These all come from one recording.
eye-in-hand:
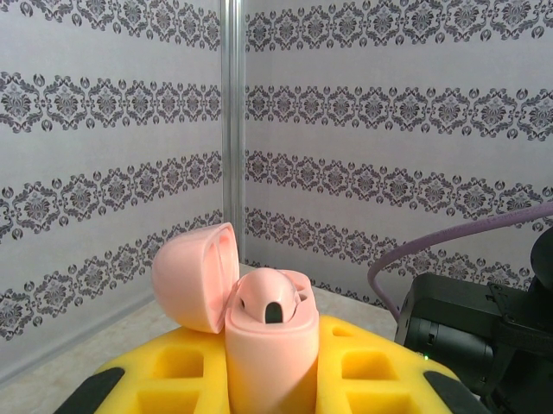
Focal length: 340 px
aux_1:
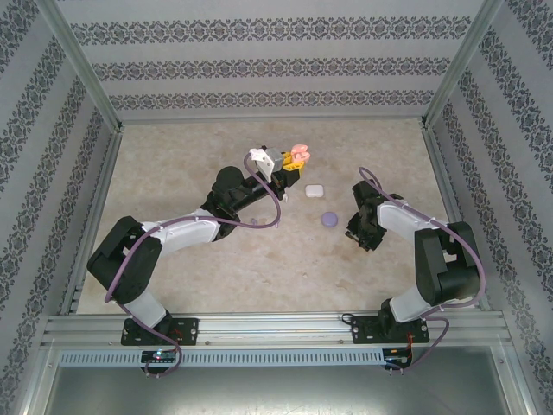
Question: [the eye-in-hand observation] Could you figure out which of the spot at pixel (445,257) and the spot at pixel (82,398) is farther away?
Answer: the spot at pixel (445,257)

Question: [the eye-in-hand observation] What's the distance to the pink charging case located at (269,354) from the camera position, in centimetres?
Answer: 6.4 cm

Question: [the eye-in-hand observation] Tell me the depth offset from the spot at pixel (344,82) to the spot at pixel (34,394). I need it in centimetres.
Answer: -19.0 cm

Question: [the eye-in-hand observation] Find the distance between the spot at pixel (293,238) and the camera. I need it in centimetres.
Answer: 74.6 cm

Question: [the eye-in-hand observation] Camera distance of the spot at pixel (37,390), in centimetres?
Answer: 41.3 cm

